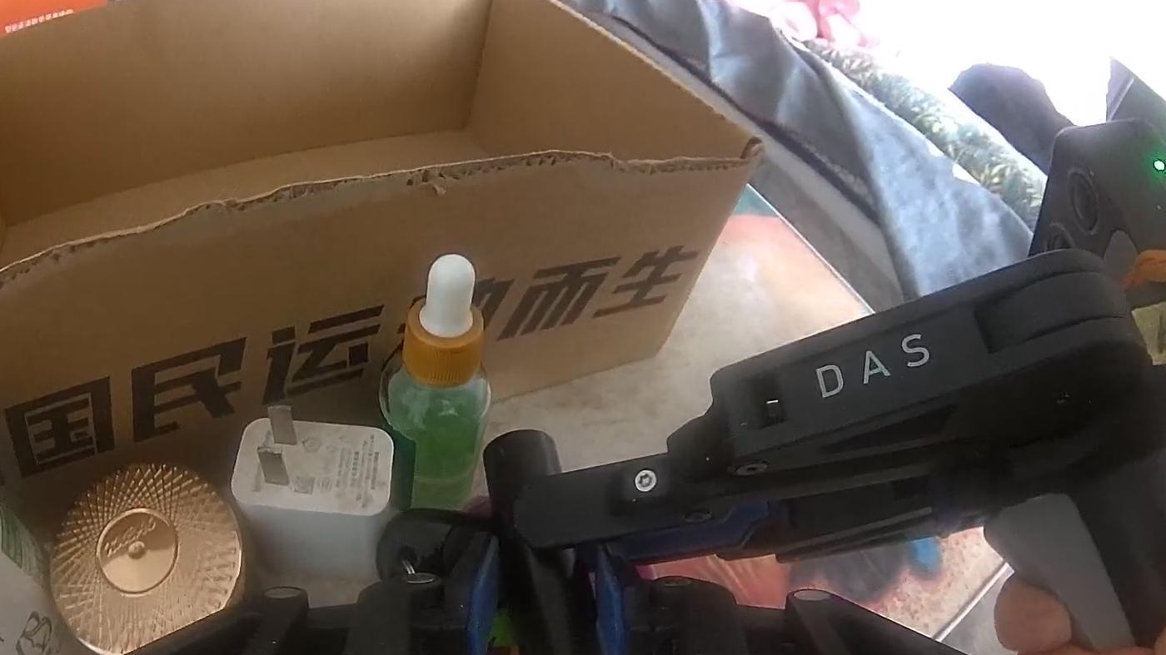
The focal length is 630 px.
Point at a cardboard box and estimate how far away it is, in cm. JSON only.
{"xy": [113, 255], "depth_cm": 10.4}
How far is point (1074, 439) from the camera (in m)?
0.096
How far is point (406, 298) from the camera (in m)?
0.164
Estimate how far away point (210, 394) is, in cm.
15.1
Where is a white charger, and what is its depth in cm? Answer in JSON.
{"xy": [312, 488], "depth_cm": 14.8}
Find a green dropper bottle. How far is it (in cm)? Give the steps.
Pixel: (432, 394)
Edge pixels: (381, 382), (488, 382)
Apparent span = 488 - 381 = 107 px
Actual span: about 2.9 cm
Distance = focal length * actual span / apparent span = 630 * 2.9 / 107 = 17.1 cm
